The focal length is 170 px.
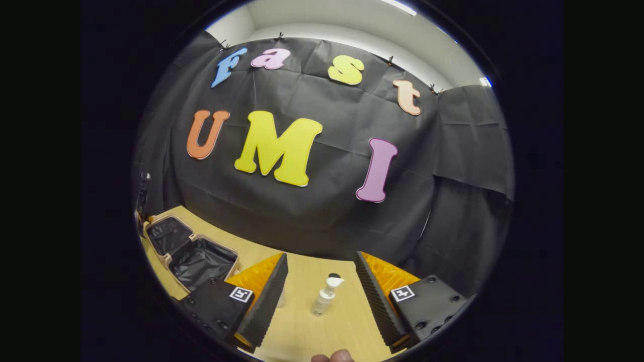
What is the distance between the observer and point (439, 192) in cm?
75.3

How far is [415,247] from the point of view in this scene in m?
0.820

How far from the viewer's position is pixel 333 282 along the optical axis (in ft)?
1.135

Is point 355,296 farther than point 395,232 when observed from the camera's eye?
No

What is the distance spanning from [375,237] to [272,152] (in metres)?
0.654

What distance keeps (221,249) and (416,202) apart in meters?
0.922

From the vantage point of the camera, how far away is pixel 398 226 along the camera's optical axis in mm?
765

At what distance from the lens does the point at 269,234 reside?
73.9cm

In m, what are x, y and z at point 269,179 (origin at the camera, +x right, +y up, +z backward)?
(-0.215, 0.080, -0.683)

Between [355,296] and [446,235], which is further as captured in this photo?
[446,235]

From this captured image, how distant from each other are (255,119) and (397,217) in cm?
85.1

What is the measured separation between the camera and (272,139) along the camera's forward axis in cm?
64.3

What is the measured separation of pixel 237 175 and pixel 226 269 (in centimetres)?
45.6

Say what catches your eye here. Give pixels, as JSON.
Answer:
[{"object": "small clear pump bottle", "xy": [326, 297]}]

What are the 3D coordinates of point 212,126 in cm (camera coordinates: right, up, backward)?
(-52.4, 38.3, -61.2)

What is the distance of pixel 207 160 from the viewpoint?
653 millimetres

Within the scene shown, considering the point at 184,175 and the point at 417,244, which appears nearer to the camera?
the point at 184,175

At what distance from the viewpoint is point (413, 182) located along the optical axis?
0.734 m
